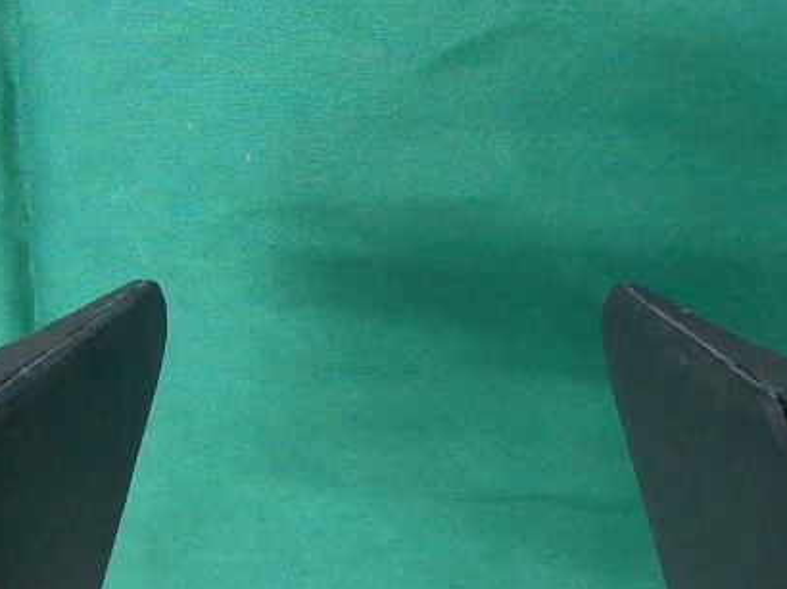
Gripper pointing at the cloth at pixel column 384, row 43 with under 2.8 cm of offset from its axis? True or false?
True.
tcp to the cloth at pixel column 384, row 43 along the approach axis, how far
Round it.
6 cm.
